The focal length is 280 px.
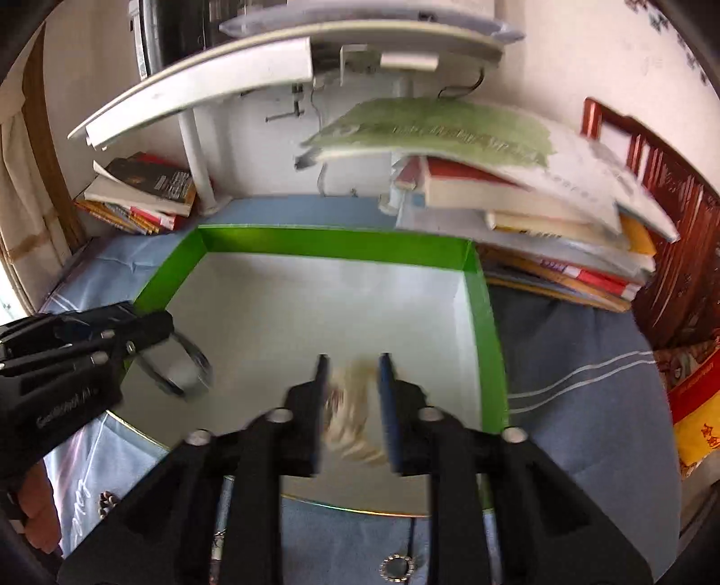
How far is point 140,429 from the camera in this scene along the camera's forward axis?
0.160 metres

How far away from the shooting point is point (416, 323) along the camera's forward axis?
24.3 cm

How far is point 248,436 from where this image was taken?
2.58 inches

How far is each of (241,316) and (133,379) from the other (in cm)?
12.5

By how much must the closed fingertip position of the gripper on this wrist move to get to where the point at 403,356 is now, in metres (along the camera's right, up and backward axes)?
(0.038, -0.016, -0.094)

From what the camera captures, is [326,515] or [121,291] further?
[121,291]

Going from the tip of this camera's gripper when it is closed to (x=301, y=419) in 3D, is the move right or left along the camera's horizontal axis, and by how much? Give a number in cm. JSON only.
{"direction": "left", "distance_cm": 1.8}

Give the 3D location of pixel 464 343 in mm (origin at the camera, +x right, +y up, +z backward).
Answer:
(88, -41, -210)

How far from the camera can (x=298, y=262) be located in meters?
0.264

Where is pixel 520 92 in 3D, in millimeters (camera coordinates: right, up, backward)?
(262, 318, -295)

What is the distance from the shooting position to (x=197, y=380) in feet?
0.678

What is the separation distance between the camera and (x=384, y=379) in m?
0.100

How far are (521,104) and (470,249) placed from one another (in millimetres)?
326

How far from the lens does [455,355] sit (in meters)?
0.219

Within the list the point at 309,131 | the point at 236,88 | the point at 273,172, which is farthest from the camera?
the point at 273,172

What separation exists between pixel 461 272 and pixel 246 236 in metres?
0.207

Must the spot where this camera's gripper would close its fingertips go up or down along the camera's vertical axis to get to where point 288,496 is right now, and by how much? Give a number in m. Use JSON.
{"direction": "down", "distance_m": 0.098}

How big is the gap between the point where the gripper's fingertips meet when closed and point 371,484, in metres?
0.094

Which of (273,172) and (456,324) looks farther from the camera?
(273,172)

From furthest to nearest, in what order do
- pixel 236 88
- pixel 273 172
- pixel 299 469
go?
pixel 273 172 > pixel 236 88 > pixel 299 469

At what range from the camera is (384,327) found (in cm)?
24.2

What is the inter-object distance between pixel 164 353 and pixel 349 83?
16.78 inches

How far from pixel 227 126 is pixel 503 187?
1.529ft

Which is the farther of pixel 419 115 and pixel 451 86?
pixel 451 86

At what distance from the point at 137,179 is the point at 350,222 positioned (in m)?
0.398

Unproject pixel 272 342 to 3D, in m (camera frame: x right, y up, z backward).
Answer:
(-0.074, -0.044, -0.236)

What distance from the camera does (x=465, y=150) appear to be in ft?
0.502
